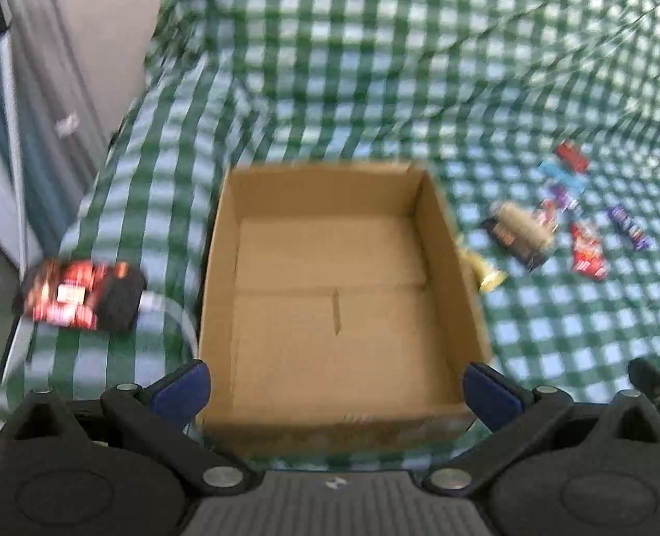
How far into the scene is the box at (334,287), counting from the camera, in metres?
roughly 0.51 metres

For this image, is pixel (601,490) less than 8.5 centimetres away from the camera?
yes

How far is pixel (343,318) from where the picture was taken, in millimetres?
roughly 489 millimetres

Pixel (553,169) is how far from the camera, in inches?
roughly 28 inches

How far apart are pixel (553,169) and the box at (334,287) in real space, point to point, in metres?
roughly 0.55 metres

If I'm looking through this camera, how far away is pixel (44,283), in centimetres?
roughly 33 centimetres

